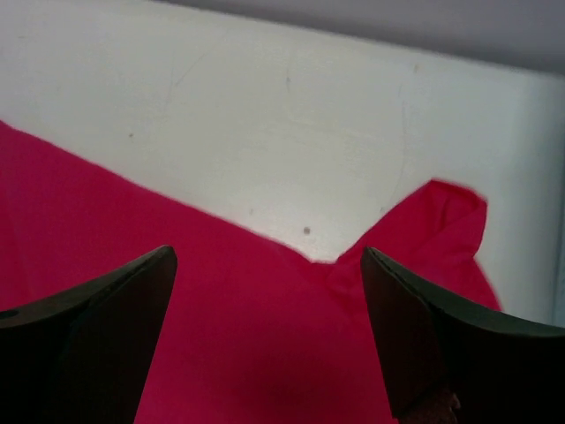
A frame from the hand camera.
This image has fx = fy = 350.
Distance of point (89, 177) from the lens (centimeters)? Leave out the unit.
34.2
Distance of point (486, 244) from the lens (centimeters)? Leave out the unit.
30.8
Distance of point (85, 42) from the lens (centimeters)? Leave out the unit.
38.1
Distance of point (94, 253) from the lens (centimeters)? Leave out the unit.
31.8
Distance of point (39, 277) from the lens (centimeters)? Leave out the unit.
31.3
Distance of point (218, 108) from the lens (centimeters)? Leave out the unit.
35.3
